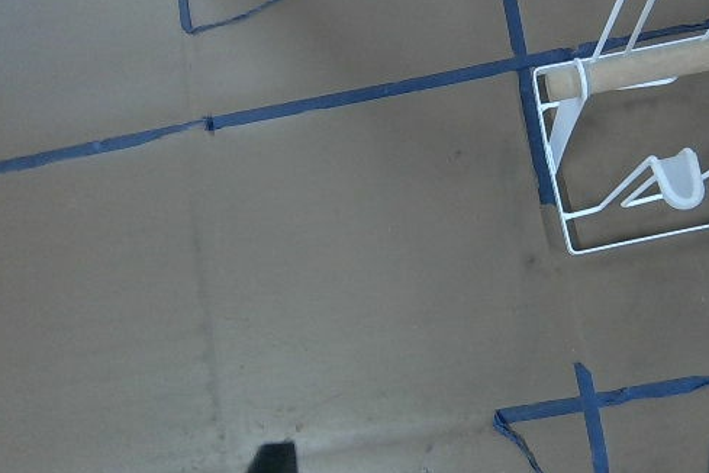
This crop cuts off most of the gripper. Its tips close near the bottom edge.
**How far must I push the gripper forward so the fingertips line up with the rack near 683,179?**
5.9 in

**Should the hand be moved left or right to match up with the rack near 683,179?**
Right

